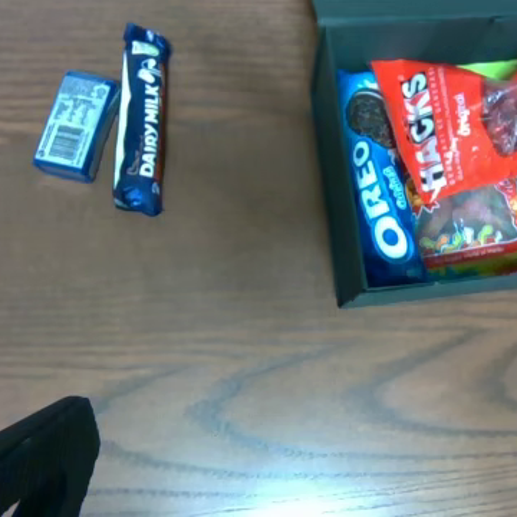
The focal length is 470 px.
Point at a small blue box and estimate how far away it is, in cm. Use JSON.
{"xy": [78, 127], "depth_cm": 33.7}
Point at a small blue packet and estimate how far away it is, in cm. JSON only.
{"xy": [141, 124], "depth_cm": 33.8}
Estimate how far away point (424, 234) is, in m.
0.341
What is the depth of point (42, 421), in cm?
8.0
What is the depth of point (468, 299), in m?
0.356
